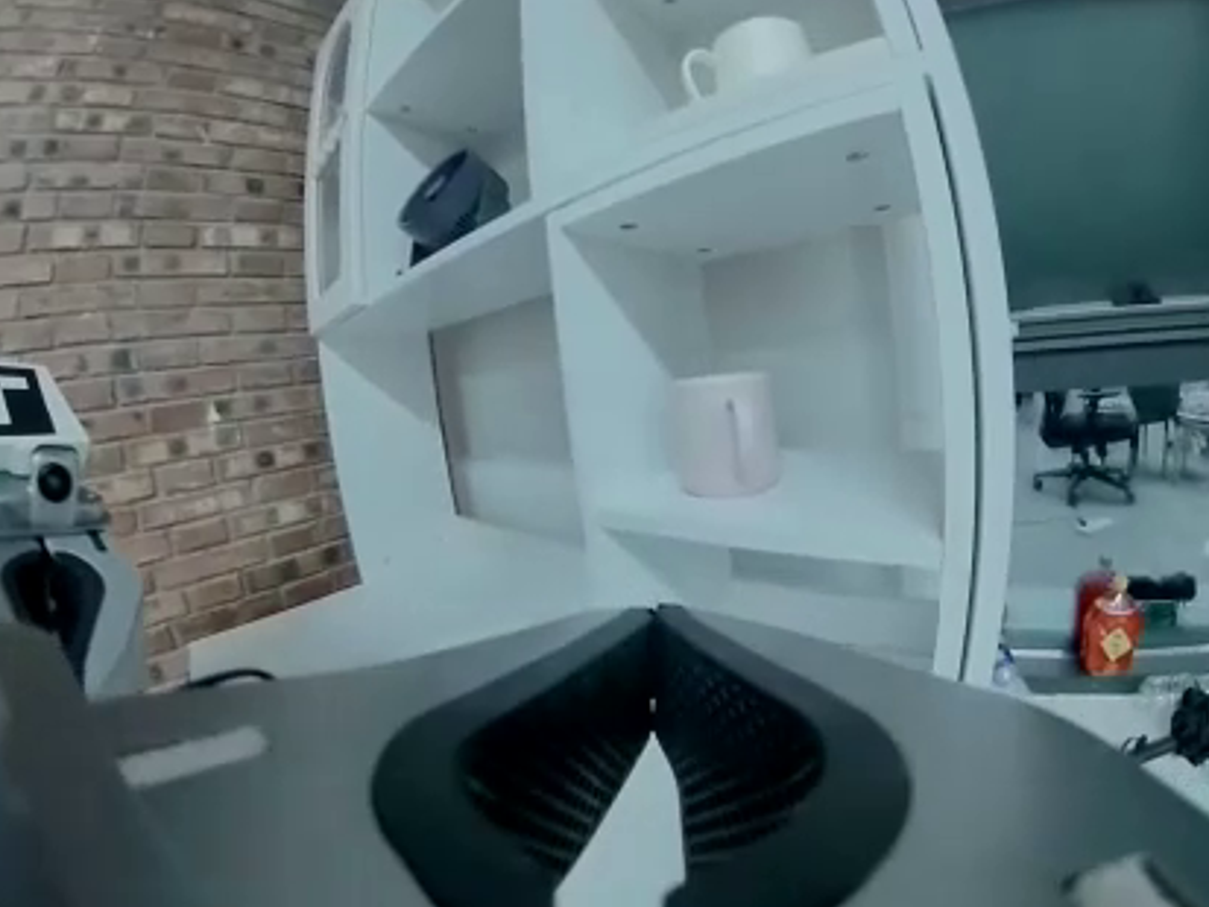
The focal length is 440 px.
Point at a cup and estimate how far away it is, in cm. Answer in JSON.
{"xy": [721, 437], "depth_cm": 32.9}
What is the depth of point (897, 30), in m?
0.183
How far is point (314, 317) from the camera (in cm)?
71.1
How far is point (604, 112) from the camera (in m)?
0.398
